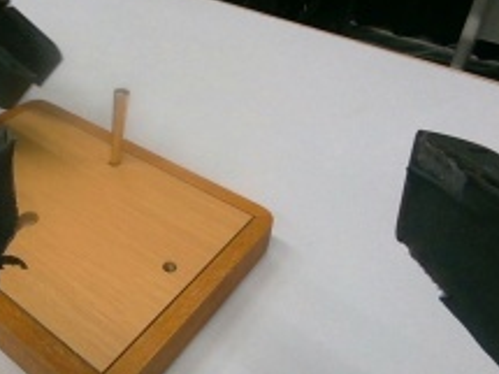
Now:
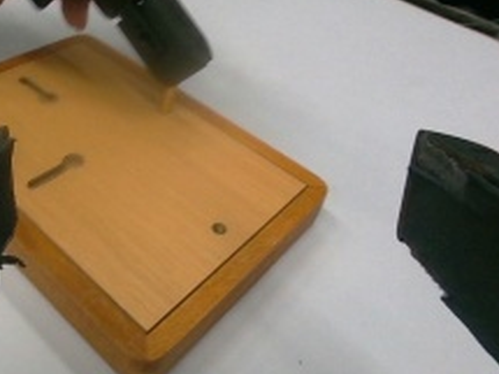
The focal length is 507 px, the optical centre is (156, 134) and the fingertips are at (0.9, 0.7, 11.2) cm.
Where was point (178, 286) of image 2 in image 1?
[132, 326]
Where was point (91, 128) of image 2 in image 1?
[44, 187]
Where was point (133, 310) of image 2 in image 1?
[87, 354]
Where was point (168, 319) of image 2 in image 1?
[122, 359]
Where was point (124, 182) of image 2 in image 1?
[76, 233]
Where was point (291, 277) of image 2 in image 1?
[248, 306]
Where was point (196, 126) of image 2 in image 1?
[144, 174]
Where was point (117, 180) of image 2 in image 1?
[70, 232]
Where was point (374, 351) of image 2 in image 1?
[335, 370]
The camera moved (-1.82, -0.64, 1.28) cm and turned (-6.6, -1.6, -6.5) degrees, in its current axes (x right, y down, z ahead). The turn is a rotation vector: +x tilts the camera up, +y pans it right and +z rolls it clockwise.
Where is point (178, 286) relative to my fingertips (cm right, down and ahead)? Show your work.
In image 1: (132, 326)
Lens distortion: small
With the camera's turn undone = (132, 326) rotated by (6.6, 1.6, 6.5) degrees = (129, 259)
Parallax in x = 129 - 178 = -49 px
Pixels from centre = 129 - 156 = -27 px
Depth = (focal length * move right - pixels from centre * move ahead) / parallax = (507 * (-1.82) - (-27) * 1.28) / (-49) = (-922.74 - (-34.56)) / (-49) = -888.18 / (-49) = 18.1 cm
Right of the camera = (x - centre x) * depth / focal length = (178 - 156) * 18.1 / 507 = 0.8 cm
Down from the camera = (y - centre y) * depth / focal length = (286 - 134) * 18.1 / 507 = 5.4 cm
From the fingertips = (right, down, depth) - fingertips = (0.8, 5.4, 18.1) - (0.9, 0.7, 11.2) = (-0.1, 4.7, 6.9) cm
Is that point where the fingertips would close? no
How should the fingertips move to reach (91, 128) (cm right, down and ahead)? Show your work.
In image 1: (44, 187)
Lens distortion: small
With the camera's turn undone = (44, 187) rotated by (6.6, 1.6, 6.5) degrees = (57, 116)
Parallax in x = 57 - 91 = -34 px
Pixels from centre = 57 - 156 = -99 px
Depth = (focal length * move right - pixels from centre * move ahead) / parallax = (507 * (-1.82) - (-99) * 1.28) / (-34) = (-922.74 - (-126.72)) / (-34) = -796.02 / (-34) = 23.4 cm
Right of the camera = (x - centre x) * depth / focal length = (91 - 156) * 23.4 / 507 = -3.0 cm
Down from the camera = (y - centre y) * depth / focal length = (128 - 134) * 23.4 / 507 = -0.3 cm
From the fingertips = (right, down, depth) - fingertips = (-3.0, -0.3, 23.4) - (0.9, 0.7, 11.2) = (-3.9, -1.0, 12.2) cm
Is that point where the fingertips would close? no
